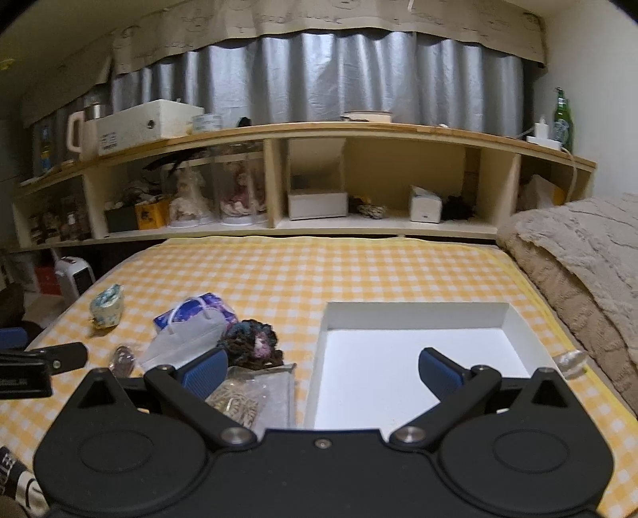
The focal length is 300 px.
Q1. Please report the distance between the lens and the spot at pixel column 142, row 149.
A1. 70 cm.

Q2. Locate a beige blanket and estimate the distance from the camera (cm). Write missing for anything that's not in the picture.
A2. column 578, row 271, 42 cm

